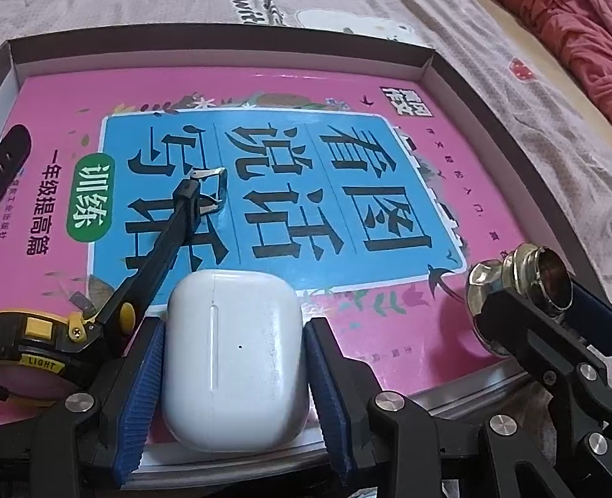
(1) What distance separates pixel (428, 264) from the camera?
A: 17.4 centimeters
B: 7.6 centimeters
C: 11.5 centimeters
D: 5.0 centimeters
Solution: A
(2) What's the depth to pixel (109, 466)?
A: 6.1 centimeters
B: 3.5 centimeters
Solution: A
(3) I want to know how far pixel (249, 261) is from the camera.
A: 61.4 centimeters
B: 7.4 centimeters
C: 30.3 centimeters
D: 14.9 centimeters
Solution: D
(4) 40 centimeters: is pixel (32, 71) farther than that from the camera?
A: Yes
B: No
Solution: B
